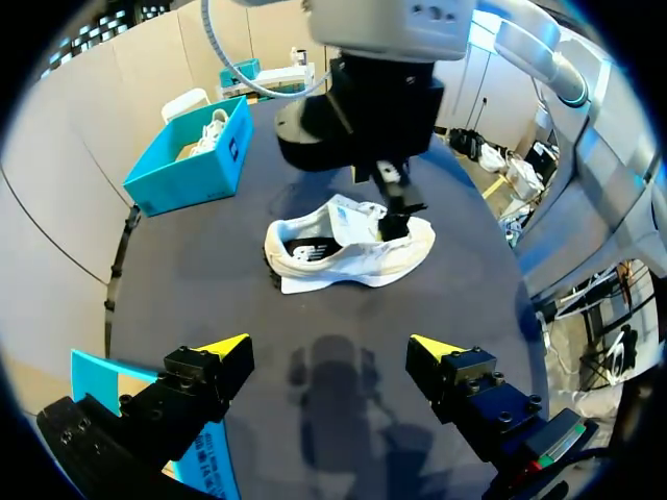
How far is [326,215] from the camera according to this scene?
33.0cm

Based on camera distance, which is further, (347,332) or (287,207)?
(287,207)

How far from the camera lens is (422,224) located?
35.1cm

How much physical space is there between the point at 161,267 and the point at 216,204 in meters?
0.201

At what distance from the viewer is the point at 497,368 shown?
0.907 ft

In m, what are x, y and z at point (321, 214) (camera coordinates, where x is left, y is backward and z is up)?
(0.014, -0.329, 0.063)

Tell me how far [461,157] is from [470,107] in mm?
634

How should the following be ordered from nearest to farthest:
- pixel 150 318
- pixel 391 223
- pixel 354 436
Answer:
pixel 391 223 → pixel 354 436 → pixel 150 318

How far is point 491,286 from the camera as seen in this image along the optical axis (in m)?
0.357

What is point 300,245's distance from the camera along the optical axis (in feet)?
1.158

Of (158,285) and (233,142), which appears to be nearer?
(158,285)

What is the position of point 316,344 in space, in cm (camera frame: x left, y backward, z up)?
(2.3, -32.0, -13.7)

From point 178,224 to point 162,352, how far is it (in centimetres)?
30.6

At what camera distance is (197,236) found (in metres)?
0.425

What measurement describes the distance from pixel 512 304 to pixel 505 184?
7.149 feet

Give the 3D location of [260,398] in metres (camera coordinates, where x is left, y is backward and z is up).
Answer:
(0.109, -0.274, -0.219)

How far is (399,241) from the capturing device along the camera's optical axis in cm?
32.3

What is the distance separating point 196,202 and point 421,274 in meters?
0.540

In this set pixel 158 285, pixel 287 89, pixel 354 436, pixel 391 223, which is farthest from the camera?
pixel 287 89

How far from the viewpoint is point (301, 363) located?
1.002ft

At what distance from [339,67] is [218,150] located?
0.380m

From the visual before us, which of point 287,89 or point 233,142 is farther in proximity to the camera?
point 287,89

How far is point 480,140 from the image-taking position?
174.1cm
